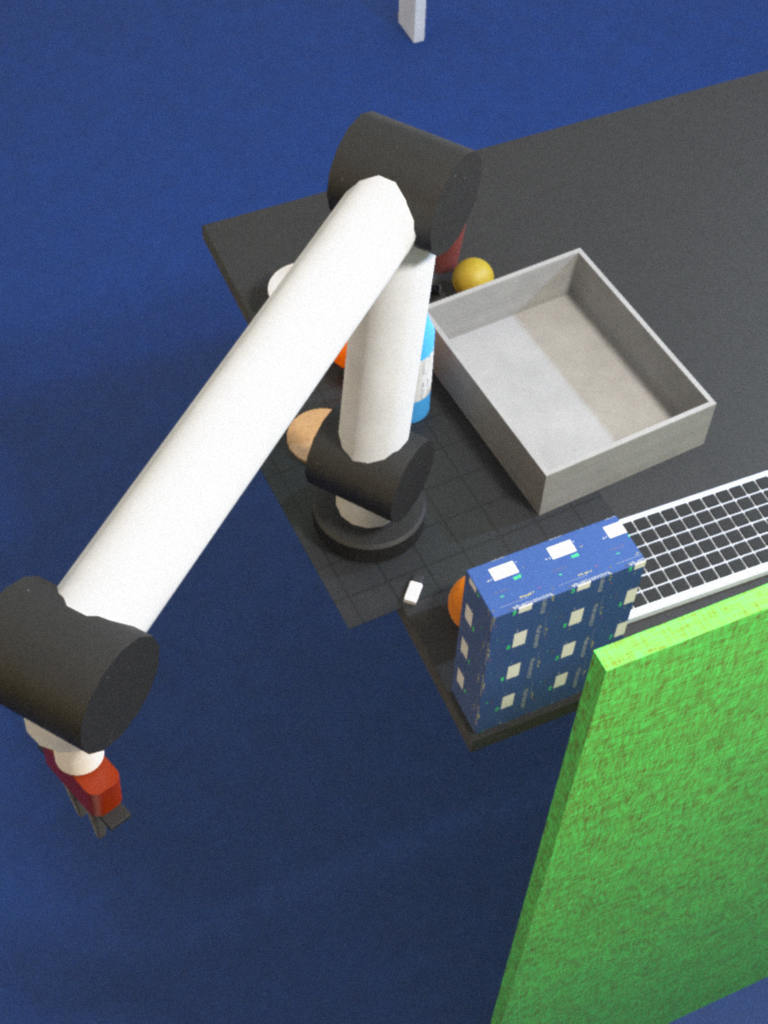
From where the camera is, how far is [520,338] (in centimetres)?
188.8

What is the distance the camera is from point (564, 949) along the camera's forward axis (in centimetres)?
164.9

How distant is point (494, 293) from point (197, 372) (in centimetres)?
133.8

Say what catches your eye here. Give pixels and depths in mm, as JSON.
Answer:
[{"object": "plug", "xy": [414, 589], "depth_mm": 1641}, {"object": "ball", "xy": [471, 274], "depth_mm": 1890}]

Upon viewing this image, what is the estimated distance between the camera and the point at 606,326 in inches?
74.33

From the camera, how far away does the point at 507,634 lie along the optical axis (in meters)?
1.386

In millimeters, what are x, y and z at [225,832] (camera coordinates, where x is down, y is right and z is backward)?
(558, -276, -2445)

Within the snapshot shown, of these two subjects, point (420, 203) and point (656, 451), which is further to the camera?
point (656, 451)

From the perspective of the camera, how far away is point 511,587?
1.368m

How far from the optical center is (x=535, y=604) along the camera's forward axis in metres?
1.361

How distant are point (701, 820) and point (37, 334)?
83.26 inches

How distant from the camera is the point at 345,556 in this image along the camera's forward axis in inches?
65.61

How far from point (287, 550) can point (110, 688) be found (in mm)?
1714

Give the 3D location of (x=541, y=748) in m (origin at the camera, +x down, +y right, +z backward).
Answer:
(0.430, 0.286, -2.554)

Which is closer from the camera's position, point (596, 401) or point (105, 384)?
point (596, 401)

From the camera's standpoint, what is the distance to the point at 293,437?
69.96 inches

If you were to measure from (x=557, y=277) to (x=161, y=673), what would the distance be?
1157 mm

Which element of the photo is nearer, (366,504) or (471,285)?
(366,504)
